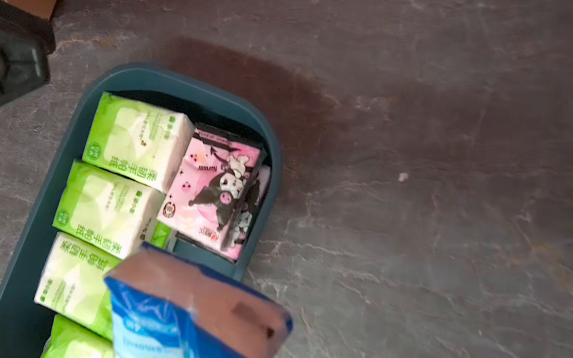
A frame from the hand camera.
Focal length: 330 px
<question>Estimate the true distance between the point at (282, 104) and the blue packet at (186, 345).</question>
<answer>~9.4 inches</answer>
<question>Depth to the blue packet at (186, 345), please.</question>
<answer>~3.0 inches</answer>
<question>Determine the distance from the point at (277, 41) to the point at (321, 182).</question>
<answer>~4.8 inches</answer>
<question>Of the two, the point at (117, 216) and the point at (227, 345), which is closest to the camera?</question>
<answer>the point at (227, 345)</answer>
